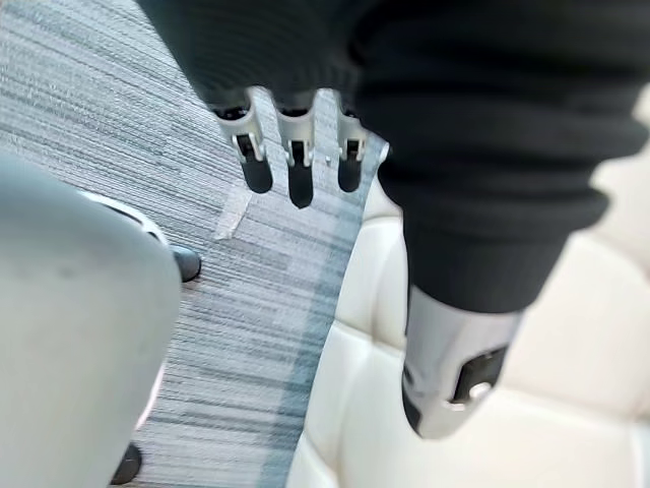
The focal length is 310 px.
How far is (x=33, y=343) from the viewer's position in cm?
12.6

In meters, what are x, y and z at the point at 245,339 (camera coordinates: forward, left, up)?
(0.601, 0.175, -0.171)

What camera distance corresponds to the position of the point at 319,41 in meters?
0.066

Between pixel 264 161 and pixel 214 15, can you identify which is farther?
pixel 264 161

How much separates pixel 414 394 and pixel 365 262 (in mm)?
447

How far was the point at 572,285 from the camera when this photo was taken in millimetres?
336

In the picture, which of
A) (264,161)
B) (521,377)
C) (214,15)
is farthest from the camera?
(521,377)

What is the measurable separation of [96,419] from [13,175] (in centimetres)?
12.3

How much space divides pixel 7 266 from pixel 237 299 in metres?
0.491

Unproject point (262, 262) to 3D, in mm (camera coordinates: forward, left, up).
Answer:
(620, 145, -22)

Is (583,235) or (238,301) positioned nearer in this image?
(583,235)

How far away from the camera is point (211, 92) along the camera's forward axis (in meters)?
0.101

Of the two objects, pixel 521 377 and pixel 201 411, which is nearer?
pixel 521 377

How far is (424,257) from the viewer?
2.80 inches

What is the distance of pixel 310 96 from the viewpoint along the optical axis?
0.391 ft

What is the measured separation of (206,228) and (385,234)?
0.336m

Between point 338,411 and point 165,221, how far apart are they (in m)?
0.439

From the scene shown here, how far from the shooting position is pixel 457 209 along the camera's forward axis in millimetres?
60

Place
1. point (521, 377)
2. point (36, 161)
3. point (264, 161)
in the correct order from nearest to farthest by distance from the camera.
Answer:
point (264, 161)
point (521, 377)
point (36, 161)

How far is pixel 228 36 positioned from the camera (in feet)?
0.240

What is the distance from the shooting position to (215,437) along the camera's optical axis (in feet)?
1.883

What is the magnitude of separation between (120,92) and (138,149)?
10.3 cm

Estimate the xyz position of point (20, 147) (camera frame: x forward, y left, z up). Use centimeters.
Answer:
(48.1, 49.6, 16.3)
